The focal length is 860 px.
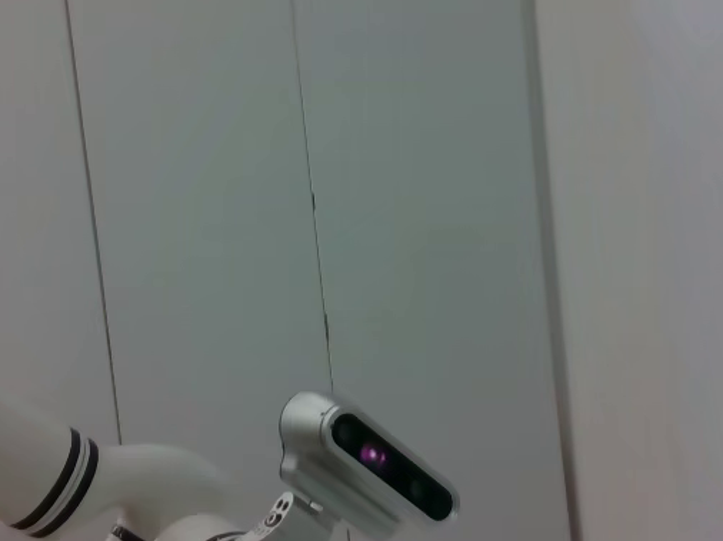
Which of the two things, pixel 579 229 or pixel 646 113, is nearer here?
pixel 646 113

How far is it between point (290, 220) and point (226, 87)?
0.239 metres

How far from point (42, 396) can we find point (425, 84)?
0.821 m

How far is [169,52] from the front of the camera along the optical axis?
1.400 m

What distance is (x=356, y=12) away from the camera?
4.537 feet

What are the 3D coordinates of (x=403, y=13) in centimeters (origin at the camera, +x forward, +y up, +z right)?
(138.0, 40.9, 6.7)

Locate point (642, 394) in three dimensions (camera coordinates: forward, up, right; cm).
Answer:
(107.7, -15.3, 34.4)

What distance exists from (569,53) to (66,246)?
85.0 cm

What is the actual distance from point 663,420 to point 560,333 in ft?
1.325

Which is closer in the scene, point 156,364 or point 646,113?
point 646,113

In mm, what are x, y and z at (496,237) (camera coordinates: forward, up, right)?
(1413, 54, 220)

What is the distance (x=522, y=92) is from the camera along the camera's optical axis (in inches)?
54.55

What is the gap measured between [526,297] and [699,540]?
0.537 meters

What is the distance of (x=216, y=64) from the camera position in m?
1.401

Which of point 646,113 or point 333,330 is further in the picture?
point 333,330

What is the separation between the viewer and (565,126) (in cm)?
127.1

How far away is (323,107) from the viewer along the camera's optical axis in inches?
55.29

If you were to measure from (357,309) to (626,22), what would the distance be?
2.103ft

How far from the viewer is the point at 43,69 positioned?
1405mm

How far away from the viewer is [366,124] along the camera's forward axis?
4.610 feet

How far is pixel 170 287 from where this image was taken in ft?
4.732
